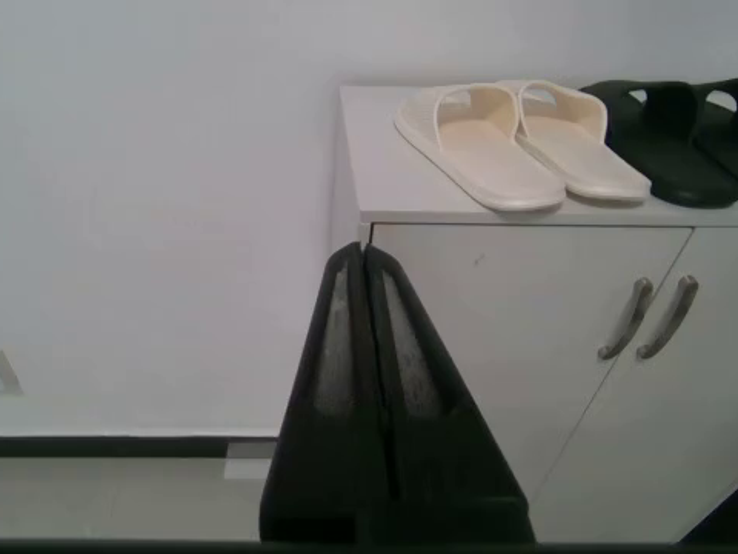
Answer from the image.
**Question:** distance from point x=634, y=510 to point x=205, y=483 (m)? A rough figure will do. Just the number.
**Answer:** 0.57

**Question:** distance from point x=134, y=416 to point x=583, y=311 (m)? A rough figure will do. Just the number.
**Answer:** 0.62

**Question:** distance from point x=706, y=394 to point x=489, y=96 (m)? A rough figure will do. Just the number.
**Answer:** 0.31

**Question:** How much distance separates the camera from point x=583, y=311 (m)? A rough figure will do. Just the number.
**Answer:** 0.36

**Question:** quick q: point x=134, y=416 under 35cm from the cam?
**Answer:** nope

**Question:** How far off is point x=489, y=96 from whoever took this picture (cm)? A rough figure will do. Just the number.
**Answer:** 35

